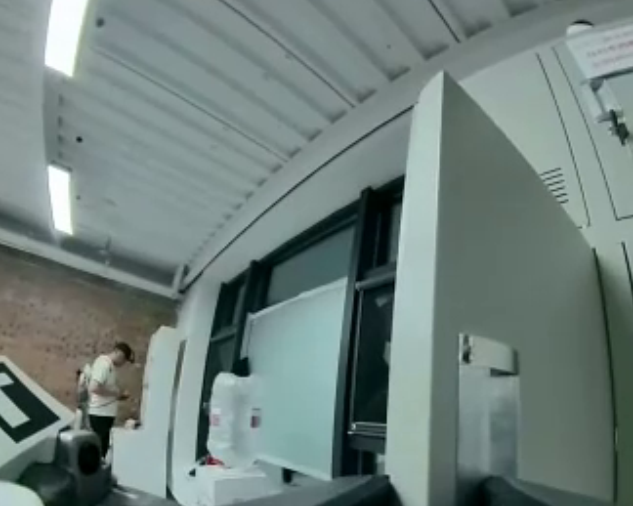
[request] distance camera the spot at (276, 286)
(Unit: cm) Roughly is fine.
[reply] Estimated at 296 cm.
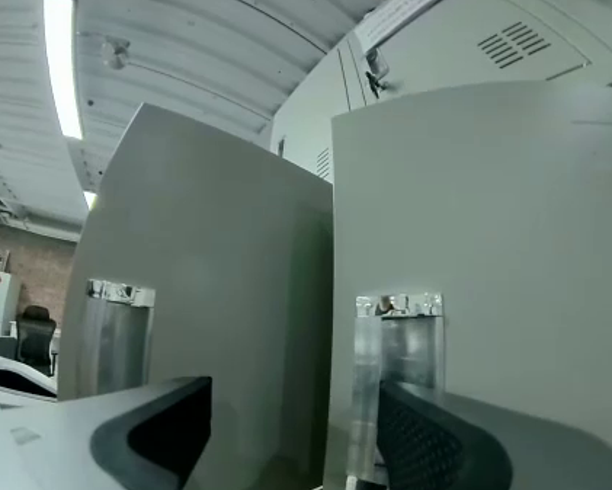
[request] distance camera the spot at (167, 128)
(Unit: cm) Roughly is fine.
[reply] Estimated at 14 cm.
